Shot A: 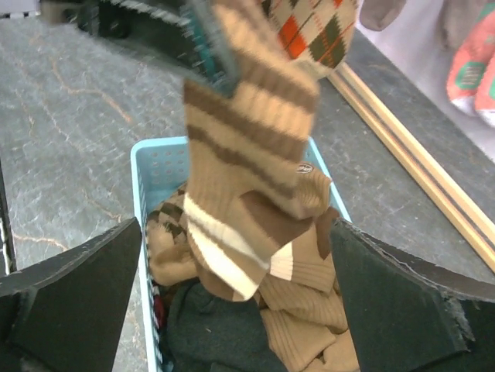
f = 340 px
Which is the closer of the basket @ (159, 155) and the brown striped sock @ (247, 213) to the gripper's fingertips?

brown striped sock

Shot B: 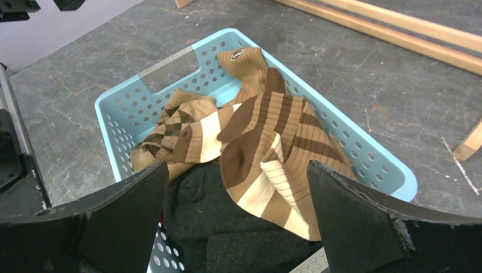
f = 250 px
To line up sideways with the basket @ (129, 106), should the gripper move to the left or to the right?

left

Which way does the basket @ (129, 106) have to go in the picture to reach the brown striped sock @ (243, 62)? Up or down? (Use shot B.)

up

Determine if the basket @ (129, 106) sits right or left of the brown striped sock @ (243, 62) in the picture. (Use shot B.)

left

